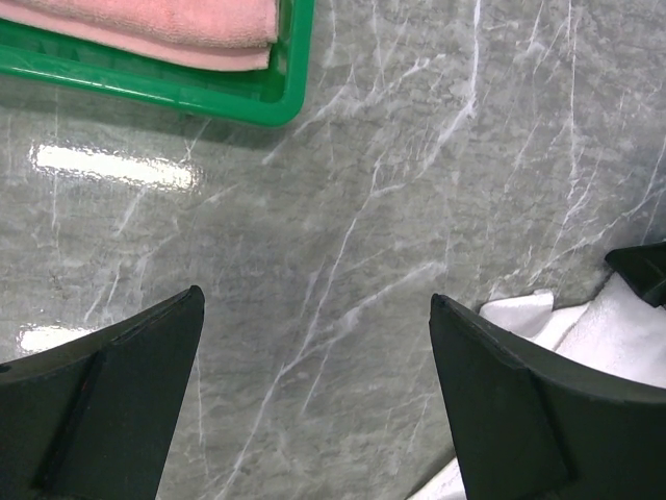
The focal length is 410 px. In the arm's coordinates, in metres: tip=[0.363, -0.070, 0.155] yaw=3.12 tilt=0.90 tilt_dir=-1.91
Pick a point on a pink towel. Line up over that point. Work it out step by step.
Pink towel: at (225, 36)
Where the gripper would land: (250, 268)
Error right in the picture ≈ -0.021 m
Error up in the picture ≈ 0.135 m
Picture right, in the arm's axes = (cos(yaw), sin(yaw)) = (cos(3.12), sin(3.12)) = (-1.000, 0.022)
Picture up, in the arm's axes = (-sin(yaw), cos(yaw)) = (-0.022, -1.000)
Move = error right * picture right + error up * picture up = -0.021 * (-1.000, 0.022) + 0.135 * (-0.022, -1.000) = (0.018, -0.135) m
New position = tip + move = (0.363, -0.070) + (0.018, -0.135) = (0.381, -0.205) m
Length of the move = sqrt(0.018^2 + (-0.135)^2) = 0.136 m
Already lined up (within 0.02 m)? 0.136 >= 0.02, so no
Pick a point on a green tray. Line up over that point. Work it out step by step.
Green tray: at (221, 96)
Where the gripper would land: (250, 268)
Error right in the picture ≈ -0.026 m
Error up in the picture ≈ 0.093 m
Picture right, in the arm's axes = (cos(yaw), sin(yaw)) = (cos(3.12), sin(3.12)) = (-1.000, 0.022)
Picture up, in the arm's axes = (-sin(yaw), cos(yaw)) = (-0.022, -1.000)
Move = error right * picture right + error up * picture up = -0.026 * (-1.000, 0.022) + 0.093 * (-0.022, -1.000) = (0.024, -0.094) m
New position = tip + move = (0.363, -0.070) + (0.024, -0.094) = (0.387, -0.164) m
Length of the move = sqrt(0.024^2 + (-0.094)^2) = 0.097 m
Already lined up (within 0.02 m)? 0.097 >= 0.02, so no
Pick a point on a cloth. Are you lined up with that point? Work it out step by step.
Cloth: at (614, 333)
Where the gripper would land: (250, 268)
Error right in the picture ≈ 0.358 m
Error up in the picture ≈ -0.072 m
Picture right, in the arm's axes = (cos(yaw), sin(yaw)) = (cos(3.12), sin(3.12)) = (-1.000, 0.022)
Picture up, in the arm's axes = (-sin(yaw), cos(yaw)) = (-0.022, -1.000)
Move = error right * picture right + error up * picture up = 0.358 * (-1.000, 0.022) + (-0.072) * (-0.022, -1.000) = (-0.356, 0.080) m
New position = tip + move = (0.363, -0.070) + (-0.356, 0.080) = (0.007, 0.010) m
Length of the move = sqrt((-0.356)^2 + 0.080^2) = 0.365 m
Lined up (within 0.02 m)? 0.365 >= 0.02, so no
